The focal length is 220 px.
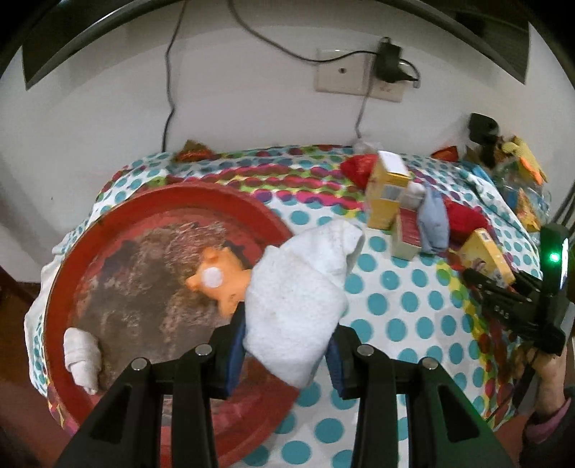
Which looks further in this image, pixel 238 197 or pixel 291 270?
pixel 238 197

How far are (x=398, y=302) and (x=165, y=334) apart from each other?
237 mm

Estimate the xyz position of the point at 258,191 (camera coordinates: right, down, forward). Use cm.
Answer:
(-3.6, -8.1, 30.6)

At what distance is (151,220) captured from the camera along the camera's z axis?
0.891 feet

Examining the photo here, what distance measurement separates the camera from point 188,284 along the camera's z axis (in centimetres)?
17.4

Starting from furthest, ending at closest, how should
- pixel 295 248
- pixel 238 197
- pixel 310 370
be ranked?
pixel 238 197
pixel 295 248
pixel 310 370

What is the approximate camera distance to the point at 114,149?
1.065 feet

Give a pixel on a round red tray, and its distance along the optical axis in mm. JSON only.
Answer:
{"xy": [107, 223], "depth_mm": 236}

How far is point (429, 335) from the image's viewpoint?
180 millimetres

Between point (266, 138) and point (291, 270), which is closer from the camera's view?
point (291, 270)

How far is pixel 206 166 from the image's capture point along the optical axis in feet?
1.149

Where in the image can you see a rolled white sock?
(83, 356)

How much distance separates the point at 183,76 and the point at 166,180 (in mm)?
184

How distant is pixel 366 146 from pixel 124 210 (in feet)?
1.352

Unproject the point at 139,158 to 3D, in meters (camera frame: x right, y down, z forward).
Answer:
(-0.301, -0.186, 0.360)

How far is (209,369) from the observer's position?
6.7cm

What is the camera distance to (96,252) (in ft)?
0.757

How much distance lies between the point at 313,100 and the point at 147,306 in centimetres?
39.4

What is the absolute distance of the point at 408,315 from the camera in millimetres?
195
